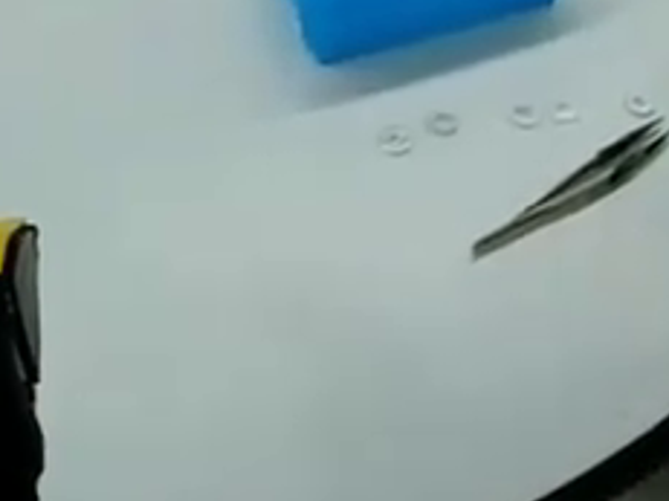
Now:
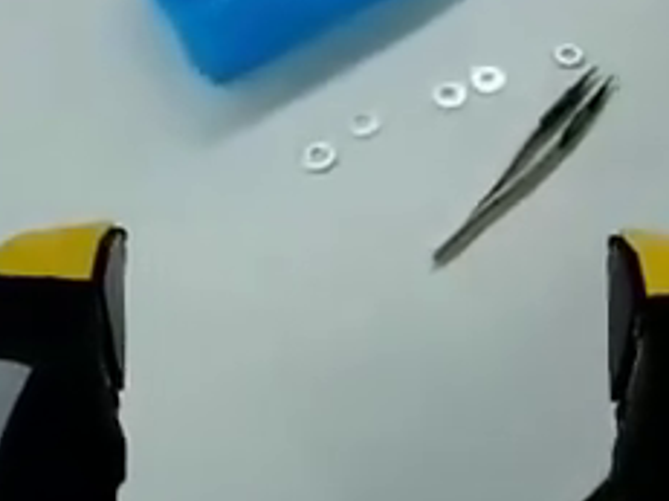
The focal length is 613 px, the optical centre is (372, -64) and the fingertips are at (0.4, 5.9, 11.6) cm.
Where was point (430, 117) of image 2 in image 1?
[504, 130]
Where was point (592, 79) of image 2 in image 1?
[655, 128]
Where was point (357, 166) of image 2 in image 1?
[431, 159]
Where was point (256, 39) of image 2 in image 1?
[365, 33]
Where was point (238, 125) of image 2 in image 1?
[333, 104]
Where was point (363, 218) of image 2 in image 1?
[423, 204]
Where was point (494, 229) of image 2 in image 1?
[532, 238]
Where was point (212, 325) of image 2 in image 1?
[263, 270]
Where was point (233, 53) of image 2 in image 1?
[341, 41]
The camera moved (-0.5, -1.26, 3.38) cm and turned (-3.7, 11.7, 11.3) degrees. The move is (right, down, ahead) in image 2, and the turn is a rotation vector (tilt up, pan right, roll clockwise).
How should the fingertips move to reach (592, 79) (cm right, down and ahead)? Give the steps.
Match in image 1: (655, 128)
Lens distortion: too large to triangulate
Estimated depth ≈ 27.2 cm
Right of the camera ≈ 10.4 cm
Down from the camera ≈ 6.8 cm
From the fingertips = (right, down, depth) - fingertips = (10.4, 6.8, 27.2) - (0.4, 5.9, 11.6) = (10.0, 0.9, 15.6) cm
Would the fingertips close on that exact spot? no
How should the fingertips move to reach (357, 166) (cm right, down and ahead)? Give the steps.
Match in image 1: (431, 159)
Lens distortion: small
Corrected for the turn = (431, 159) rotated by (3.7, -11.7, -11.3) degrees = (344, 111)
Disparity in y = 111 - 166 = -55 px
Pixels from centre = 111 - (-64) = 175 px
Depth = (focal length × move down - pixels from centre × move ahead) / disparity = (613 × (-1.26) - 175 × 3.38) / (-55) = (-772.38 - 591.5) / (-55) = -1363.88 / (-55) = 24.8 cm
Right of the camera ≈ -0.6 cm
Down from the camera ≈ 9.8 cm
From the fingertips = (right, down, depth) - fingertips = (-0.6, 9.8, 24.8) - (0.4, 5.9, 11.6) = (-1.0, 3.9, 13.2) cm
Would the fingertips close on that exact spot? no
